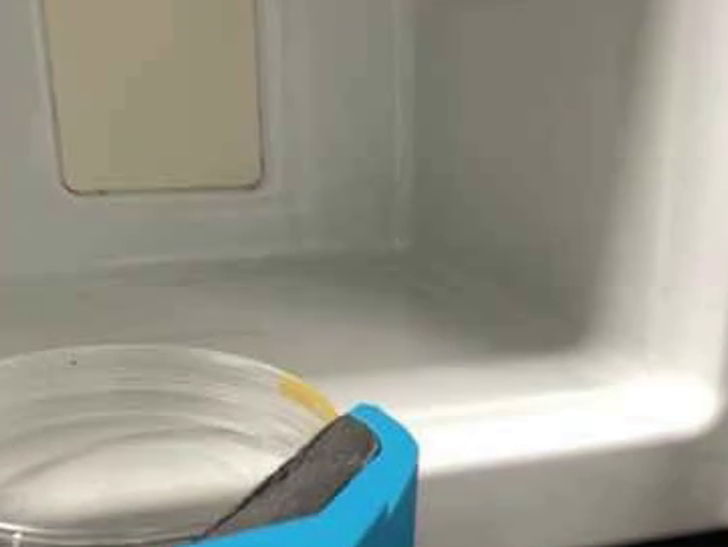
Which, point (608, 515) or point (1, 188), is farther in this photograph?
point (1, 188)

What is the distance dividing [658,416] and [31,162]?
318mm

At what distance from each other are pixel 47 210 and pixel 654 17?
0.295 meters

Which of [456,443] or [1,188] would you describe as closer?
[456,443]

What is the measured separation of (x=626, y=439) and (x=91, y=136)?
0.303m

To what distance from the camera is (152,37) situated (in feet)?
1.459

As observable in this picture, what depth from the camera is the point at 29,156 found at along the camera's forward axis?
0.443m

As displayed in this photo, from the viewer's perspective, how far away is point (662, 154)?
0.287 meters

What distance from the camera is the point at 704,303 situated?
0.871 ft

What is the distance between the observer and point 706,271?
0.266 metres

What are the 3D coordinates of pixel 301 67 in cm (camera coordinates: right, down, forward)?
(-3.1, -10.2, 46.3)

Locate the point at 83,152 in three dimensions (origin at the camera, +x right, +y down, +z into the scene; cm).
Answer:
(-13.6, -5.8, 44.8)

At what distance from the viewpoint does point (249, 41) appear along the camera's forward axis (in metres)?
0.454

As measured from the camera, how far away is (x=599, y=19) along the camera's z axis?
0.320 m

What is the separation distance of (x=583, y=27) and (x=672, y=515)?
0.562 ft

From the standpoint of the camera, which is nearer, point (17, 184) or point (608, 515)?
point (608, 515)

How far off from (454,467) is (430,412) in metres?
0.035

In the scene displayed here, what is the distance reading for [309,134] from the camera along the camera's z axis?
1.542ft

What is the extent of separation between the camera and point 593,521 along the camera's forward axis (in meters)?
0.256

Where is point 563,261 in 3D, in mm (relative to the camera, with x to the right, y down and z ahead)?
(76, -4, 346)

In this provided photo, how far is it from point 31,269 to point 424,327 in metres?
0.210
